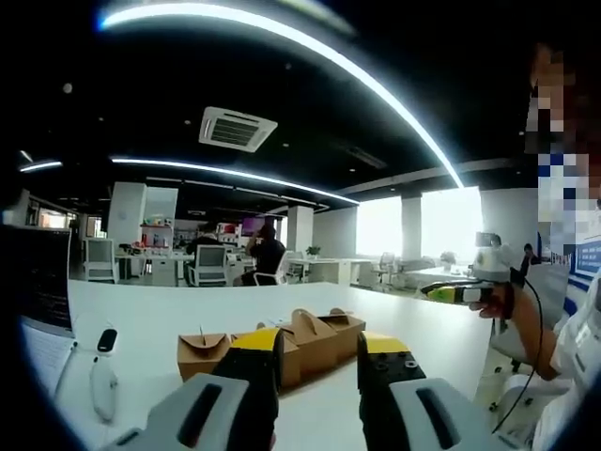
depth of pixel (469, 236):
3.313 meters
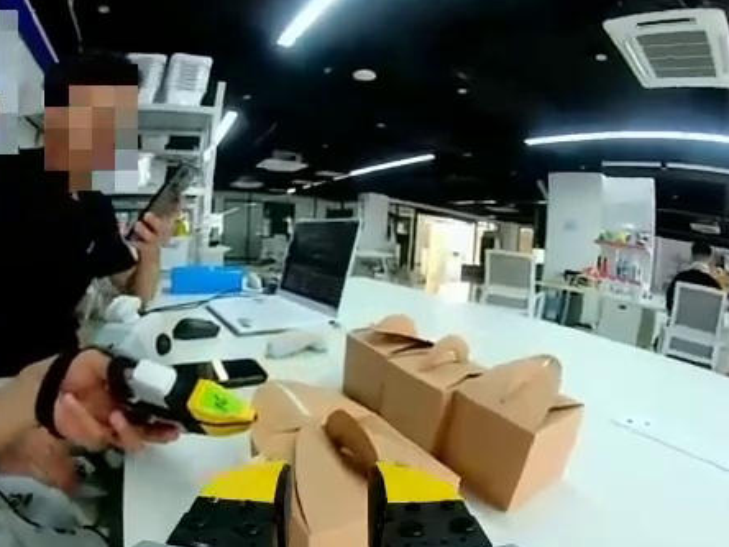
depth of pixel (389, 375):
0.371 meters
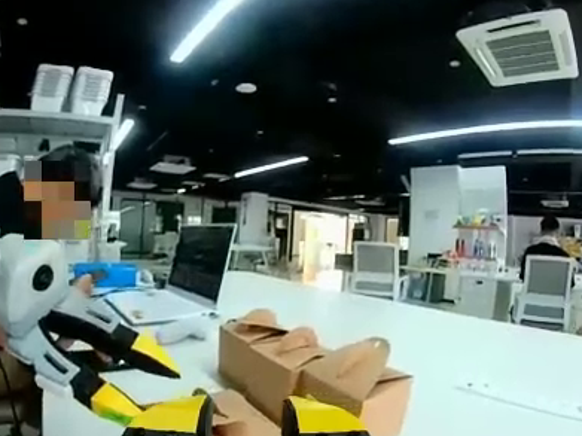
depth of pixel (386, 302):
1.194 meters
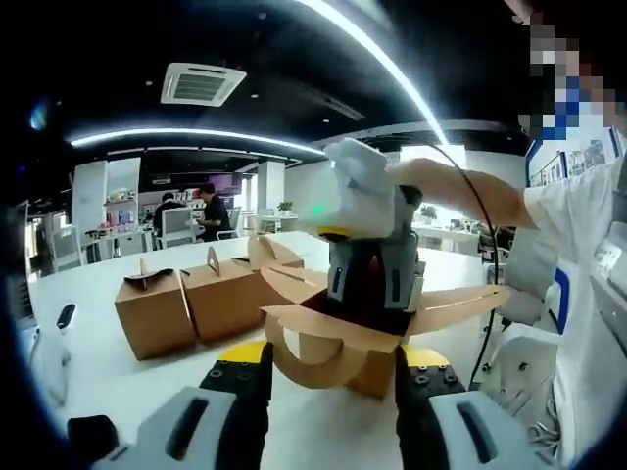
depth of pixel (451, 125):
2.705 meters
